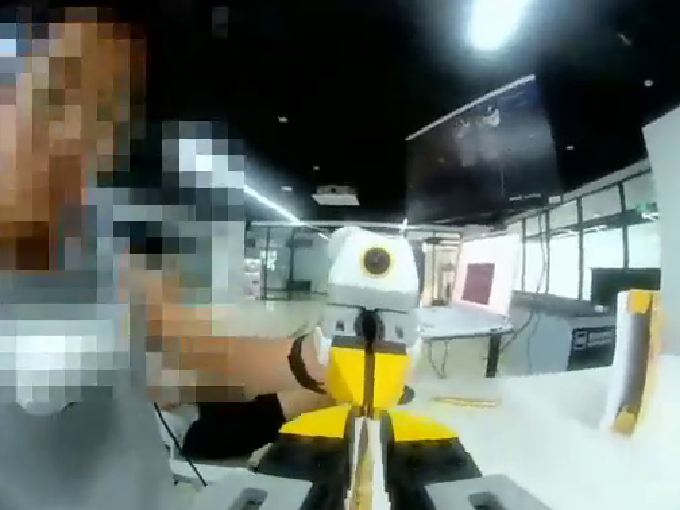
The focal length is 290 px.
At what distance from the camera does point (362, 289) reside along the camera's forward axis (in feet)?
0.73

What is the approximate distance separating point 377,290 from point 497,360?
763 mm

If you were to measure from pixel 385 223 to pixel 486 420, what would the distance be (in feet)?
14.96

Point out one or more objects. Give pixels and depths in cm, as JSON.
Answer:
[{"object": "gold strip", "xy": [467, 401], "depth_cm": 46.7}]

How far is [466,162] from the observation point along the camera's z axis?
0.74 metres

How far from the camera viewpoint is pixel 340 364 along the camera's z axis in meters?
0.15

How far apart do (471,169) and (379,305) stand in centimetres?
67.2

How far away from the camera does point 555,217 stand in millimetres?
3567

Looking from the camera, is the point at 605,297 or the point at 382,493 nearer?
the point at 382,493

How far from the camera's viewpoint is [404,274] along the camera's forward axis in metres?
0.22

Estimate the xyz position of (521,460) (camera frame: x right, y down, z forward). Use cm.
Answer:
(24.0, 27.9, 25.1)

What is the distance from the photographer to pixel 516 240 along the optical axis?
0.63 m

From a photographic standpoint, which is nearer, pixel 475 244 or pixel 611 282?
pixel 475 244

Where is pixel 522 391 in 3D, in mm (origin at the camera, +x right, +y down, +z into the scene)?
(394, 297, 474)

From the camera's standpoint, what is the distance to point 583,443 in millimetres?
236

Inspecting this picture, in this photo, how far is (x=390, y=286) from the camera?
22.2cm

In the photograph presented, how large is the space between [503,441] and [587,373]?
45.4cm
